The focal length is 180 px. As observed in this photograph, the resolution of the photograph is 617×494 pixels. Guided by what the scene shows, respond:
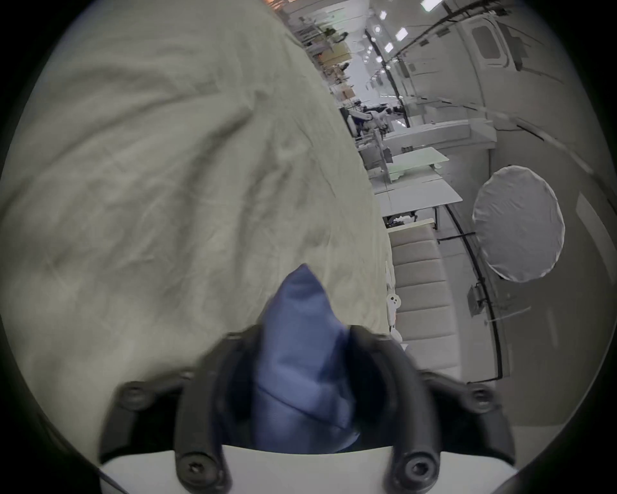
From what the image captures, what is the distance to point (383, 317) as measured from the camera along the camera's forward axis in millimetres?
559

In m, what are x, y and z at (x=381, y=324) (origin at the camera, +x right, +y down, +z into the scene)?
(0.219, 0.231, 0.497)

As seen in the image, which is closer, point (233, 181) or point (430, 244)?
point (233, 181)

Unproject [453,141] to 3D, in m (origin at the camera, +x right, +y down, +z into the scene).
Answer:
(4.697, -3.444, 4.055)

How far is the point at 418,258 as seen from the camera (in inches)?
40.57

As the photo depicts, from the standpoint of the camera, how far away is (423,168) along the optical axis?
3.415 meters

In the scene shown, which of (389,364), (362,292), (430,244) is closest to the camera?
(389,364)

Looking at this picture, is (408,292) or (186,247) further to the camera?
(408,292)

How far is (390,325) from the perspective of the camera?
65.6 centimetres

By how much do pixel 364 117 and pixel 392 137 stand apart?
2.145m

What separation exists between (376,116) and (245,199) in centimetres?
419.8

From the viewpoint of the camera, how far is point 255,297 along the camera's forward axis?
0.100 metres

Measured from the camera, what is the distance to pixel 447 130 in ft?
12.757

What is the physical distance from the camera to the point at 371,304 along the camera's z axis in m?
0.396

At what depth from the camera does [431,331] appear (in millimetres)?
727

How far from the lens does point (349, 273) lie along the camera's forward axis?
27.3cm

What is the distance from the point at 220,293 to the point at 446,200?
326.3 cm

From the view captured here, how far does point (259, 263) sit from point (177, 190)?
0.203 feet

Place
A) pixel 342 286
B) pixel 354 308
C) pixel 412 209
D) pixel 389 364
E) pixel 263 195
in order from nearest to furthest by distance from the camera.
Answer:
pixel 389 364 → pixel 263 195 → pixel 342 286 → pixel 354 308 → pixel 412 209

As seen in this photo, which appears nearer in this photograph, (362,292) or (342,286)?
(342,286)

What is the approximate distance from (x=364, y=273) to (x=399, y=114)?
4452mm

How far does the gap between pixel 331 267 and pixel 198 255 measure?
0.521 ft

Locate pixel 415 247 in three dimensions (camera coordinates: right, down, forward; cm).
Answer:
(70.6, 0.0, 108.9)
